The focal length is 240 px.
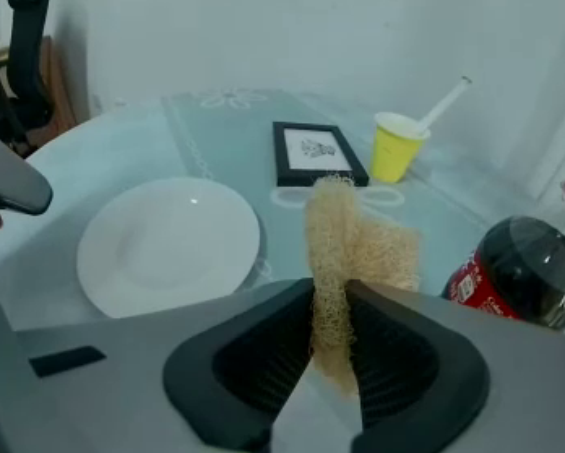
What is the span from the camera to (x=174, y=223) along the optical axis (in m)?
0.226

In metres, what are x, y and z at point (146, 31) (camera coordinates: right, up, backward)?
(-0.614, 0.760, -0.784)

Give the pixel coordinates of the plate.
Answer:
(169, 242)

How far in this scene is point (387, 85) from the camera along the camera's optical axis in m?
0.580

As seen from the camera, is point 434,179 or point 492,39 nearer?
point 434,179

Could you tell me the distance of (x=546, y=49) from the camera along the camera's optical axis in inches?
12.12

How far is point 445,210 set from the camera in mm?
267

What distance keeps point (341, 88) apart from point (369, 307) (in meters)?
0.724

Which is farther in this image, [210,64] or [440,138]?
[210,64]

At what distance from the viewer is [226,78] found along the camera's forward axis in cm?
78.0

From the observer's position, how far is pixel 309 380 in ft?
0.504

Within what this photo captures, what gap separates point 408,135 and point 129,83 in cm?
131.5

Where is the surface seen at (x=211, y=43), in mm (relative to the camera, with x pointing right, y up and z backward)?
(-279, 623, -712)

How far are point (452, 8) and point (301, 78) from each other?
0.493m

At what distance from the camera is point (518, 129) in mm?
484

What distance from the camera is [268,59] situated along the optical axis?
2.209 ft

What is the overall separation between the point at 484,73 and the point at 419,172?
1.594 feet

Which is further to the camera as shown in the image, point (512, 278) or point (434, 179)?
point (434, 179)
